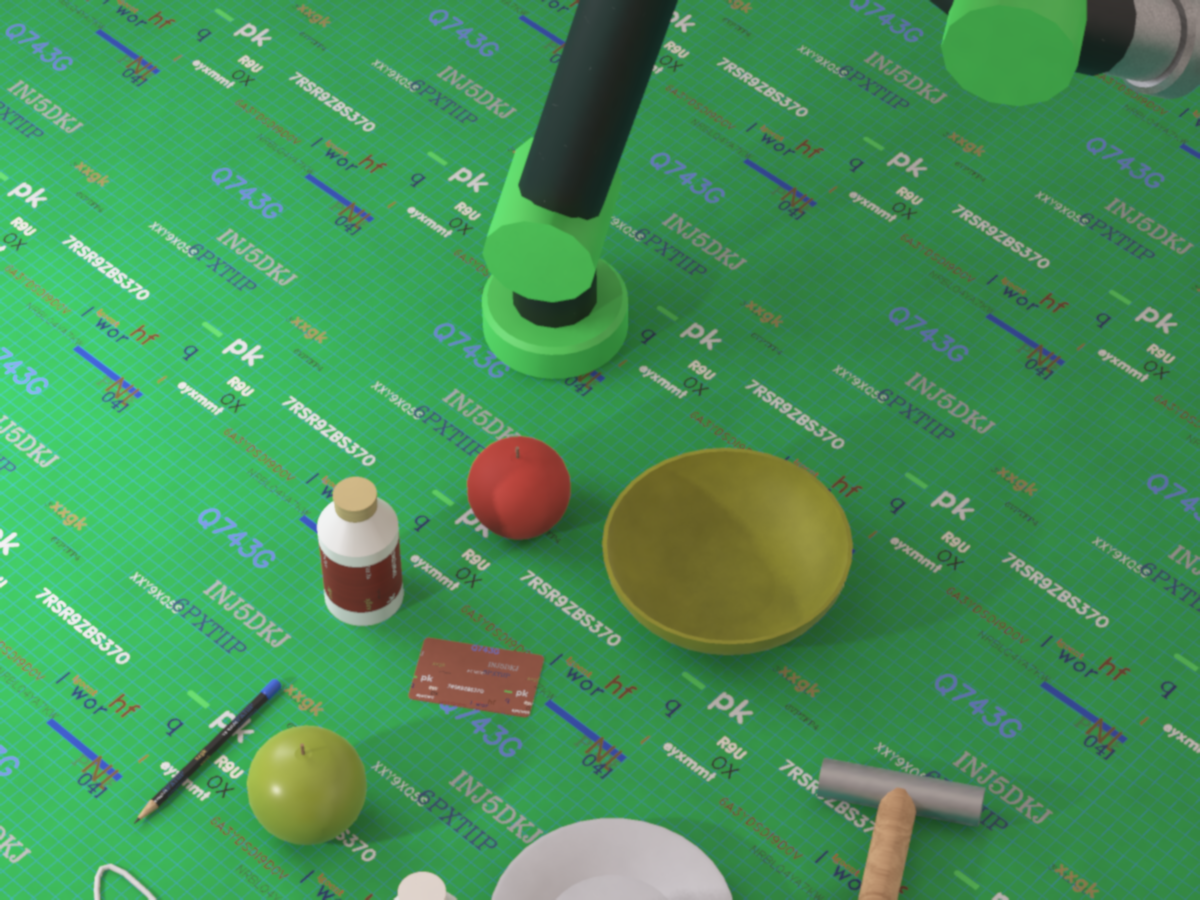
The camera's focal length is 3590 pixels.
Q1. Work out how far the point at x=101, y=811 is from the card at x=476, y=677. Roughly is fine. Tell me briefly.
A1. Straight line: 27 cm.

Q2. How far is the bowl at x=727, y=550 from where the picture was taken? Roughly is fine. Tell me briefly.
A2. The depth is 257 cm.

Q3. Please estimate how far the bowl at x=727, y=550 lies from the pencil at x=211, y=747. Roughly is fine. Tell me briefly.
A3. Roughly 40 cm.

Q4. Give me the direct distance from the point at x=130, y=527 to the hammer at x=896, y=814. Roughly is fine. Tell me briefly.
A4. It's about 60 cm.

Q5. Any idea how far the point at x=724, y=449 is from the point at x=908, y=577? Roughly is fine. Tell me briefly.
A5. Somewhere around 16 cm.

Q6. How far off is the hammer at x=896, y=814 from whoever took this picture? Roughly is fine. Tell me briefly.
A6. That's 239 cm.

Q7. how far apart the point at x=954, y=399 and the point at x=409, y=692
Roughly is fine. Tell me briefly.
A7. roughly 48 cm

